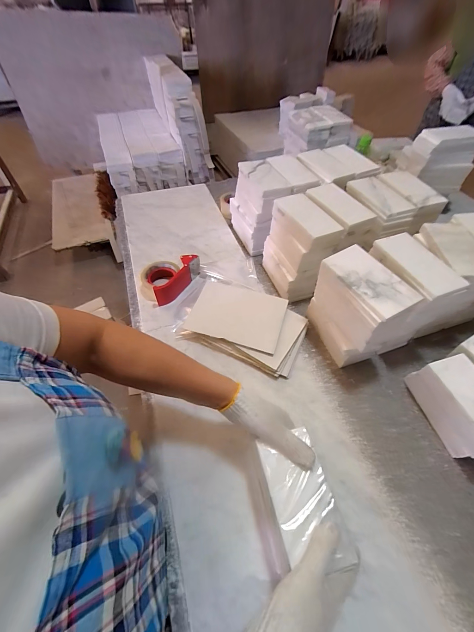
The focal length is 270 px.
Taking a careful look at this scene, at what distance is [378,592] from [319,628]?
15.3cm

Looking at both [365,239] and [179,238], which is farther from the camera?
[179,238]

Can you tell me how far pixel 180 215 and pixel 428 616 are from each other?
1010mm

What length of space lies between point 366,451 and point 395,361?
0.735 ft

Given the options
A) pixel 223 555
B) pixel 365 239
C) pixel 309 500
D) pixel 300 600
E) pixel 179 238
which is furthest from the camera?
pixel 179 238

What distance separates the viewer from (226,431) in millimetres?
474

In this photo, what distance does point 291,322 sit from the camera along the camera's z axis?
23.53 inches

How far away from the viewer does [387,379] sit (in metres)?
0.566

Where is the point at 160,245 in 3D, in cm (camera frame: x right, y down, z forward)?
(-22.6, -20.9, 80.4)

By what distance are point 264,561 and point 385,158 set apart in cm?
136.9

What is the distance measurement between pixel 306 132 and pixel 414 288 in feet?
2.348

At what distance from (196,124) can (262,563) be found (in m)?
1.951

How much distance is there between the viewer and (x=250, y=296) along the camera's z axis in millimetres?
632

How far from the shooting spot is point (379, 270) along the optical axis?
1.507ft

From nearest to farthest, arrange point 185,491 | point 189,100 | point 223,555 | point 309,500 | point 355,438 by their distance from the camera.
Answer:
point 309,500
point 223,555
point 185,491
point 355,438
point 189,100

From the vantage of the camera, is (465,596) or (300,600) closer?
(300,600)

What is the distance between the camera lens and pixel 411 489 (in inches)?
17.41

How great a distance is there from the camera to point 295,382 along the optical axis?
0.539m

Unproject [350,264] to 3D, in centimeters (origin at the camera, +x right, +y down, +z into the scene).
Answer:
(19.7, -9.0, 47.3)

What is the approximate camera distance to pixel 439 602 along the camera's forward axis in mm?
361

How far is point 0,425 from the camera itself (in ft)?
0.542

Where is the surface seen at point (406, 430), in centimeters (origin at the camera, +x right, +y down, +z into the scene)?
(31.3, 21.1, 50.3)
